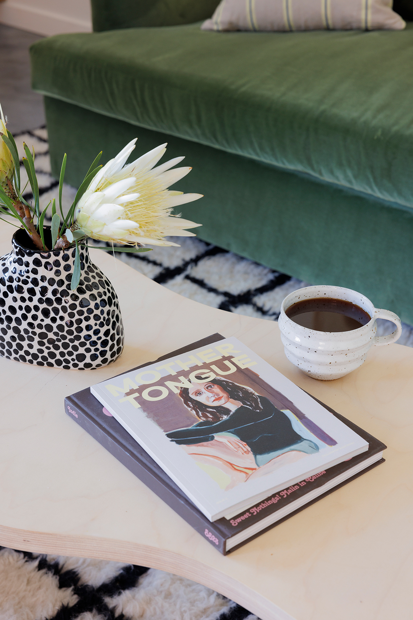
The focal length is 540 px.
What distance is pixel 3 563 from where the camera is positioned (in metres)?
0.70

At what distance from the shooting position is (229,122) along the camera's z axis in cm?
115

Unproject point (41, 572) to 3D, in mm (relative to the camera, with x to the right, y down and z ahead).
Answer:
(-210, 334, 691)

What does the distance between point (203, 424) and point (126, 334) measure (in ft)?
0.67

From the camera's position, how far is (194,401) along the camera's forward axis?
1.67ft

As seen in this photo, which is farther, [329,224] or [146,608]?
[329,224]

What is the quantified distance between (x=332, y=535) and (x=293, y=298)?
9.7 inches

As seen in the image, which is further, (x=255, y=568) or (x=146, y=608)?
(x=146, y=608)

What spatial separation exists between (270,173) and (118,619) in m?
0.91

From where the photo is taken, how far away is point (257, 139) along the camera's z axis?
3.68 ft

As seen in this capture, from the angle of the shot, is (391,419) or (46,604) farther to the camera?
(46,604)

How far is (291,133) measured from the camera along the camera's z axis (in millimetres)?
1066

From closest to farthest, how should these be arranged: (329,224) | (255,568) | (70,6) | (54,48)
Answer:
(255,568)
(329,224)
(54,48)
(70,6)

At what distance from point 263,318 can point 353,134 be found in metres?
0.43

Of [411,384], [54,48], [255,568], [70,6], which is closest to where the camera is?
[255,568]

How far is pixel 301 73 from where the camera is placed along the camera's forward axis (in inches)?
44.5

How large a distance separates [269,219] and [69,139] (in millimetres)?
702

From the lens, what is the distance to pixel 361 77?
109 cm

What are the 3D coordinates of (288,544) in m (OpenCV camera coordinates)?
(0.06, 0.18, 0.41)

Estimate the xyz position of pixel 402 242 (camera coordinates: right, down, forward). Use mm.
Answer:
(390, -133, 1080)

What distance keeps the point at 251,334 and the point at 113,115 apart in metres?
0.94

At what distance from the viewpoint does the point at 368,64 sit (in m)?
1.14

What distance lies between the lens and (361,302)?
57cm
